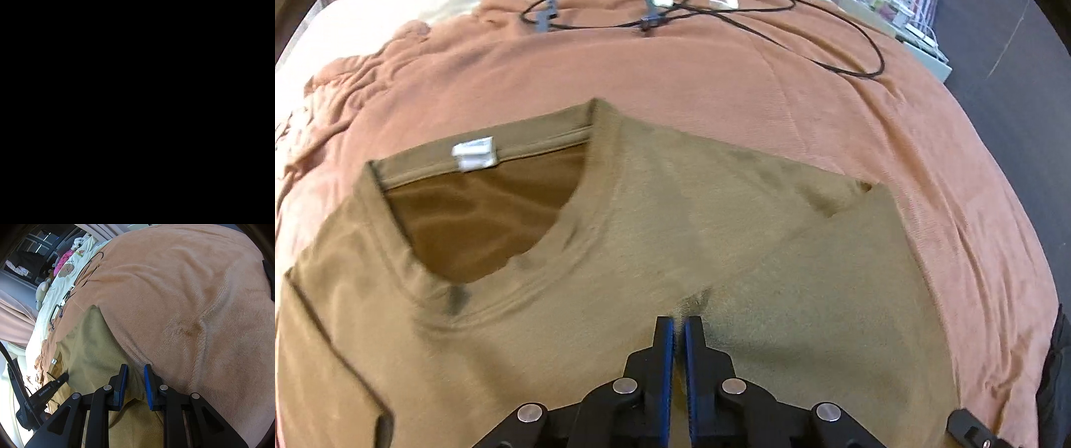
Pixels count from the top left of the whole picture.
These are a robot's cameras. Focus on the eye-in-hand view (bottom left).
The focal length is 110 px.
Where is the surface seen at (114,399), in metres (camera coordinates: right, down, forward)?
(-0.017, 0.042, 0.071)

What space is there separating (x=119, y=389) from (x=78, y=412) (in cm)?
3.7

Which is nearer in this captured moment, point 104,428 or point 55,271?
point 104,428

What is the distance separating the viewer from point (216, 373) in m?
0.090

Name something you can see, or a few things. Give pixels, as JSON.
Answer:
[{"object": "olive cloth", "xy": [89, 348]}, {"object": "plush blanket", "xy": [189, 301]}]

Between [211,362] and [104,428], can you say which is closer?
[104,428]

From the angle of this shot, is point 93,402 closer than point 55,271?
Yes

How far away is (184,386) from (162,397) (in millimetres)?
43

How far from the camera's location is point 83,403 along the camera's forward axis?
0.218 ft

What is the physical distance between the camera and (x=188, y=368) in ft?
0.351

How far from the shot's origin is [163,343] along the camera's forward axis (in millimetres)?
132

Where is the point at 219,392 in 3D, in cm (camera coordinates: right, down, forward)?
(8.3, 5.2, 8.2)

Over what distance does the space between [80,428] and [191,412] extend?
0.248ft

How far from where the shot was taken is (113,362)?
0.488ft

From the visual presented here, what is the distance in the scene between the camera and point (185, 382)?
0.105 m

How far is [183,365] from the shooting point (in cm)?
11.1

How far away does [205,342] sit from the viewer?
105 mm
